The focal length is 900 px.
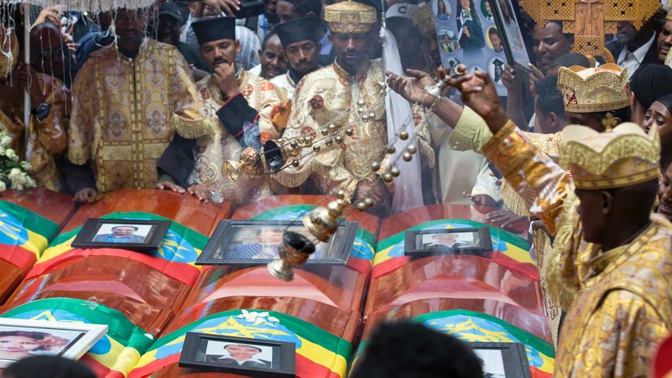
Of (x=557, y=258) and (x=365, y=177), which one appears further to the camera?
(x=365, y=177)

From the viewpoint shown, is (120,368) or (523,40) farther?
(523,40)

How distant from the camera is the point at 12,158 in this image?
19.6 feet

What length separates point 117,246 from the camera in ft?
17.4

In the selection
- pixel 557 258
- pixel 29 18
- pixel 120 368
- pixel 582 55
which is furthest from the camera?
pixel 29 18

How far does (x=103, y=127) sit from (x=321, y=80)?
5.05 ft

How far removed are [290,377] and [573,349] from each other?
182 cm

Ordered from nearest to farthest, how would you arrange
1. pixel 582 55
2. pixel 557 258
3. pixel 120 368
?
1. pixel 557 258
2. pixel 120 368
3. pixel 582 55

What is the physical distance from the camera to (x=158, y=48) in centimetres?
617

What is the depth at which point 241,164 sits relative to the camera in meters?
4.76

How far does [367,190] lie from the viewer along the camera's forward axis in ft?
18.6

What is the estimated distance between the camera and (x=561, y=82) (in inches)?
151

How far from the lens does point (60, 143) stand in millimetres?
6175

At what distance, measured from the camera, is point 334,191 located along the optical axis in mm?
5887

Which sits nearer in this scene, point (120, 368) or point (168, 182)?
point (120, 368)

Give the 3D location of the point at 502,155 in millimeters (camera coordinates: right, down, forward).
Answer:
(488, -97, 2619)

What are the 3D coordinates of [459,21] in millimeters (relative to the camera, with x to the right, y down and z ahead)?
(799, -1083, 5802)

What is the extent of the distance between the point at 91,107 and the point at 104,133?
0.20m

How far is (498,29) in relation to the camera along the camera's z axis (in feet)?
18.7

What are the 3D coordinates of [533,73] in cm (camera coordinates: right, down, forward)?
(123, -72, 558)

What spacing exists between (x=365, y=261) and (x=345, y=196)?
2.69 metres

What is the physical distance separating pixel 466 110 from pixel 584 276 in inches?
79.9

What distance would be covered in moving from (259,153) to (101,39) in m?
2.09
